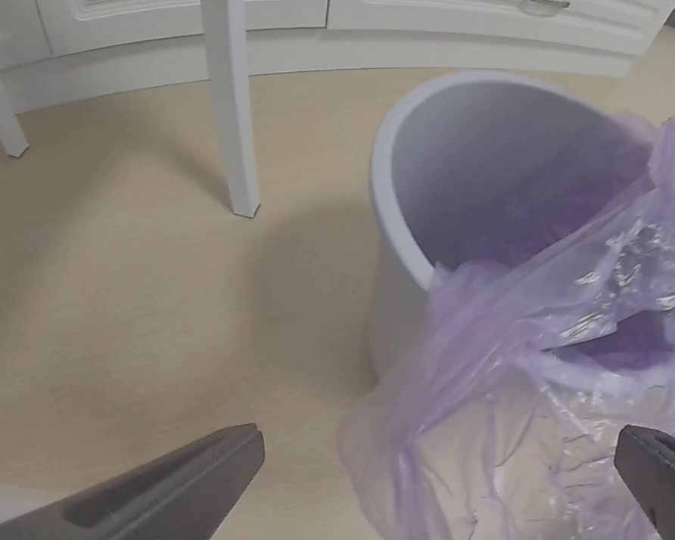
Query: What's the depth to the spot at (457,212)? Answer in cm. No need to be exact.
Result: 34 centimeters
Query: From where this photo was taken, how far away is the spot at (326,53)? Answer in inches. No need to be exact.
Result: 23 inches
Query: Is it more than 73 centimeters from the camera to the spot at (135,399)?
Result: Nope
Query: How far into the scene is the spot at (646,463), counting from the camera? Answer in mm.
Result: 64 millimeters
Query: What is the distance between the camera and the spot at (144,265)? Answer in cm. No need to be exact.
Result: 42 centimeters
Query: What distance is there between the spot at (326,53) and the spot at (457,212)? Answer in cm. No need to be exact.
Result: 41 centimeters
